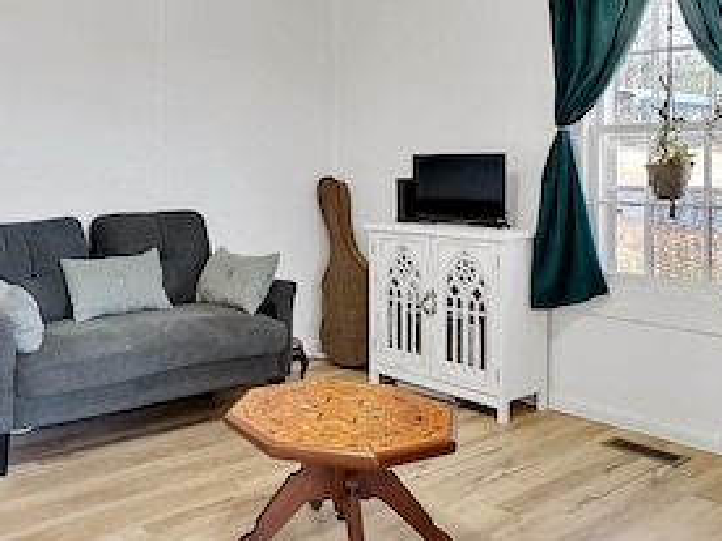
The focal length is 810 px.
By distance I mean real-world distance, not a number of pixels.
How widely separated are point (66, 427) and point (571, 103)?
277 cm

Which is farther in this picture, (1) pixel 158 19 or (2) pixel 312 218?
(2) pixel 312 218

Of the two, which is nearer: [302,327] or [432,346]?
[432,346]

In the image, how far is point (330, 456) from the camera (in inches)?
89.6

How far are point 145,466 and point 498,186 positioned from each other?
2165mm

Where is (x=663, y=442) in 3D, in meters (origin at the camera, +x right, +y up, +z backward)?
(1.24, -0.71, -3.86)

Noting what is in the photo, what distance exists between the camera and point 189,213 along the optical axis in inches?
168

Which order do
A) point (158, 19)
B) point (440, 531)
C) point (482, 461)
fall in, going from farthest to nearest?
point (158, 19)
point (482, 461)
point (440, 531)

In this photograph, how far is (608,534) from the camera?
9.55ft

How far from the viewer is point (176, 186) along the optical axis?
4314 mm

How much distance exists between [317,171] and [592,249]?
176cm

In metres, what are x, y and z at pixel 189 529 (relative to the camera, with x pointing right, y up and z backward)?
(-0.58, -0.84, -2.70)

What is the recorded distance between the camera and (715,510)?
10.4ft

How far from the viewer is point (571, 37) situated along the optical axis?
3924mm

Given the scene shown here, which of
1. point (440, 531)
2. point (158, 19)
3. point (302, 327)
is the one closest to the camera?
point (440, 531)

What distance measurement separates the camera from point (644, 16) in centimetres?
380

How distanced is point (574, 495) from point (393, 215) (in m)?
2.07

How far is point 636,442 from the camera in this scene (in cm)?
384

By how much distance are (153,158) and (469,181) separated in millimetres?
1656

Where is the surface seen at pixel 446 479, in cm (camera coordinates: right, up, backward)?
(29, -78, -328)

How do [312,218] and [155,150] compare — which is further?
[312,218]

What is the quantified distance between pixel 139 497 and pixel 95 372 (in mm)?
546

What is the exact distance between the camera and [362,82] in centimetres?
492
